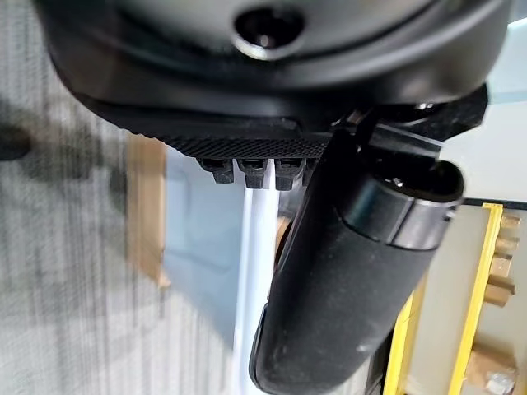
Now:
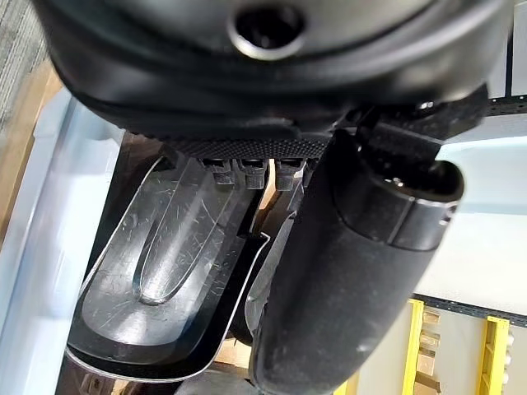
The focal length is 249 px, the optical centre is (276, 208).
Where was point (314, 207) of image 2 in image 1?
on the gripper
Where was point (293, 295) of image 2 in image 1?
on the gripper
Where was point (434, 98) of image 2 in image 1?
on the gripper
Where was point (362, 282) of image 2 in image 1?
on the gripper
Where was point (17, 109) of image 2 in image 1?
hidden
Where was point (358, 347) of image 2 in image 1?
on the gripper
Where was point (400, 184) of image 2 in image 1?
on the gripper
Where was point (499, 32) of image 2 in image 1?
on the gripper
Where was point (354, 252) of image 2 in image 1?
on the gripper
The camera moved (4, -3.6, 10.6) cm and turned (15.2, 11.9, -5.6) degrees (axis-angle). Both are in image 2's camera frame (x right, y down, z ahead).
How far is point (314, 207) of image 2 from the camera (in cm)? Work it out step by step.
Match in image 1: it moves with the camera, so can't triangulate
Depth: about 6.9 cm
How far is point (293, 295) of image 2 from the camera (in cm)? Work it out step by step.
Match in image 1: it moves with the camera, so can't triangulate
Depth: about 7.8 cm
